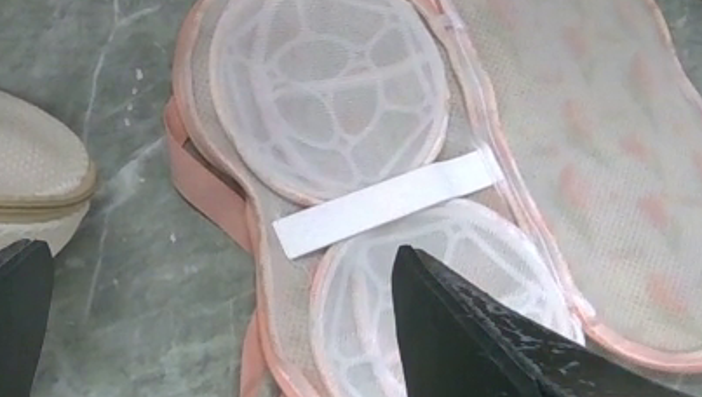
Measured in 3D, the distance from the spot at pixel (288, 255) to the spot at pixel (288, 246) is 5mm.
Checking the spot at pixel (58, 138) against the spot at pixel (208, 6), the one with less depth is the spot at pixel (58, 138).
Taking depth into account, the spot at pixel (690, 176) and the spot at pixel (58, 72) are 407mm apart.
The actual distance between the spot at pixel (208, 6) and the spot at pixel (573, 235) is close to 261mm.
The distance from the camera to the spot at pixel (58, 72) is 400mm.
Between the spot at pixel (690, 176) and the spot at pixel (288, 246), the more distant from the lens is the spot at pixel (690, 176).
